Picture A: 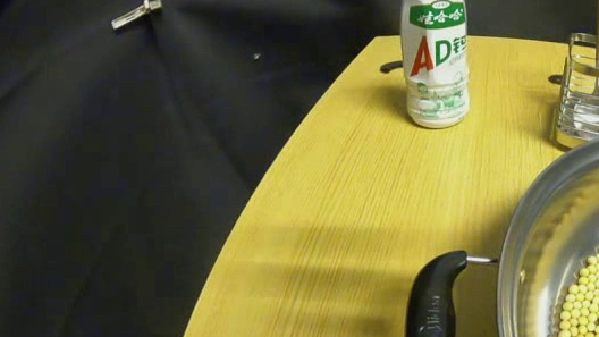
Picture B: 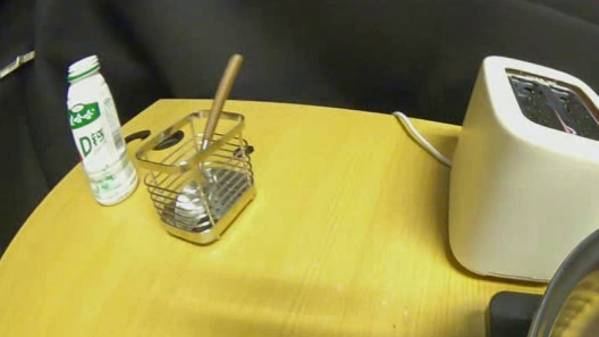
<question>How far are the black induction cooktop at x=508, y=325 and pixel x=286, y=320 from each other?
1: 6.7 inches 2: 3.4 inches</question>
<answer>1</answer>
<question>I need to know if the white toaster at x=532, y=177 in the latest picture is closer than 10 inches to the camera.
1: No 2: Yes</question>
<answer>2</answer>
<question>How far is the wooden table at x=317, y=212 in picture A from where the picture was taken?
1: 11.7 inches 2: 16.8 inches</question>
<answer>1</answer>
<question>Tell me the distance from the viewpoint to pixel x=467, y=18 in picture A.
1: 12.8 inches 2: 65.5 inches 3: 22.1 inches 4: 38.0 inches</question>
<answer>3</answer>
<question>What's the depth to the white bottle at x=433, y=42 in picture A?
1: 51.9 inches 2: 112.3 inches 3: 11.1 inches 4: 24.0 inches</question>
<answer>3</answer>
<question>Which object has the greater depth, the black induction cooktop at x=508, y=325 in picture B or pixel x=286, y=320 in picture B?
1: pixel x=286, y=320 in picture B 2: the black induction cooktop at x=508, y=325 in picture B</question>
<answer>1</answer>
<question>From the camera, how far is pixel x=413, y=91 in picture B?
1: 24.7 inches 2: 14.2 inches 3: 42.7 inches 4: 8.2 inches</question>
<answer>1</answer>
